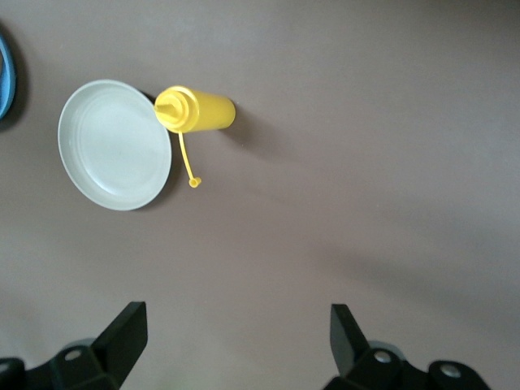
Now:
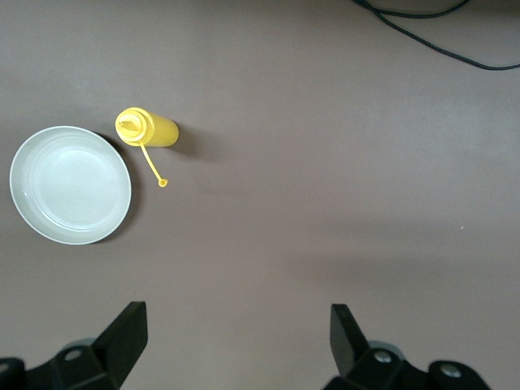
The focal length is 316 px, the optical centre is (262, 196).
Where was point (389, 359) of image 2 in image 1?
on the gripper
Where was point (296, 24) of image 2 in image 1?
[414, 10]
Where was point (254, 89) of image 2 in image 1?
[335, 85]
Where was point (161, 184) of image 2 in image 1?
[192, 184]
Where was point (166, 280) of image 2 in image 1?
[187, 267]
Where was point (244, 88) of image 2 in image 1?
[323, 80]
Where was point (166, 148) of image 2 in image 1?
[218, 130]
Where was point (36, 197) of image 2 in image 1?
[81, 148]
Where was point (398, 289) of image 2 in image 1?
hidden
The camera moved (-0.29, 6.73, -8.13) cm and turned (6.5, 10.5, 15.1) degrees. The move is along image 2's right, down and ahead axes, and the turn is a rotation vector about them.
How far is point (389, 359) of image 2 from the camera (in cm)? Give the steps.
Same point in image 1: it moves with the camera, so can't triangulate
Depth ≈ 10.2 cm
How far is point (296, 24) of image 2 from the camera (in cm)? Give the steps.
Same point in image 1: (414, 10)
Lens distortion: small
Without the rotation = (414, 10) rotated by (-6.5, -10.5, -15.1) degrees = (300, 41)
Disparity in y = 41 - 24 = 17 px
Pixels from centre = 41 - 196 = -155 px
Depth = (focal length · move down - pixels from centre · move ahead) / disparity = (316 · 6.73 - (-155) · (-8.13)) / 17 = (2126.68 - 1260.15) / 17 = 866.53 / 17 = 51.0 cm
